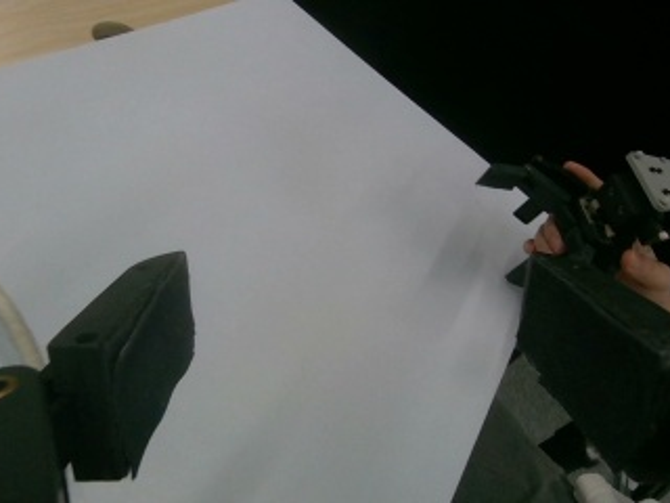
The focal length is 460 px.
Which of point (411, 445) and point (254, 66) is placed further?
point (254, 66)

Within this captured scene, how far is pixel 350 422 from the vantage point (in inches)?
13.26

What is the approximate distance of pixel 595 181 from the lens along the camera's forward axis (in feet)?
1.369

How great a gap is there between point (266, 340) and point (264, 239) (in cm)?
9.1

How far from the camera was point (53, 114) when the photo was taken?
0.360 metres

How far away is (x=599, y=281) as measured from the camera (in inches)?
3.44

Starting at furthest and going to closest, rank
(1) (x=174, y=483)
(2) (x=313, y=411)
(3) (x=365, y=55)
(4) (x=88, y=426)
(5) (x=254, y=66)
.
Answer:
(3) (x=365, y=55), (5) (x=254, y=66), (2) (x=313, y=411), (1) (x=174, y=483), (4) (x=88, y=426)

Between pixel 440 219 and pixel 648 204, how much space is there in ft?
0.625

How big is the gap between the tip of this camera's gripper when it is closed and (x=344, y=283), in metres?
0.288

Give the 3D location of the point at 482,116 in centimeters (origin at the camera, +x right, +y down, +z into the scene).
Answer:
(23.4, -21.5, 73.6)

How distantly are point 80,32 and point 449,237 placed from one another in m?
0.435

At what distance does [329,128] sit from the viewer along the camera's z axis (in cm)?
50.2

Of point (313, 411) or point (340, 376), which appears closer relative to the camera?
point (313, 411)

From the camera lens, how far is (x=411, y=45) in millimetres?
734

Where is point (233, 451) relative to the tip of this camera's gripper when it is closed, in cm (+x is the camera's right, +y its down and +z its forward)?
(-7.0, 12.2, 17.7)

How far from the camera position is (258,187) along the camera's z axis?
41.6 cm

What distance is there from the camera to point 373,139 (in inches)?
20.72

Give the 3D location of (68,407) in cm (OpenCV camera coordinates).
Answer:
(-3.8, 2.2, 6.2)

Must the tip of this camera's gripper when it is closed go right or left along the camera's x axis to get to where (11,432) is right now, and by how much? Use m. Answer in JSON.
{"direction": "left", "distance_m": 0.042}

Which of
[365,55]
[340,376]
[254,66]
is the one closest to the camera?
[340,376]

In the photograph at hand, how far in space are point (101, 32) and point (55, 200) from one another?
0.236 meters

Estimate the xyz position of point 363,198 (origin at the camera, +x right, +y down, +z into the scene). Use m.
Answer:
(0.028, -0.055, 0.468)

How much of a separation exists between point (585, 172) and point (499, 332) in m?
0.166

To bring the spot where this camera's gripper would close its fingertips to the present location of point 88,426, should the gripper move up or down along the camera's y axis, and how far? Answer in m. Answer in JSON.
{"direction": "down", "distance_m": 0.018}

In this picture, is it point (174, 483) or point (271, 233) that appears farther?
point (271, 233)

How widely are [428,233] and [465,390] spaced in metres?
0.163

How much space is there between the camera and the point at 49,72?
0.379m
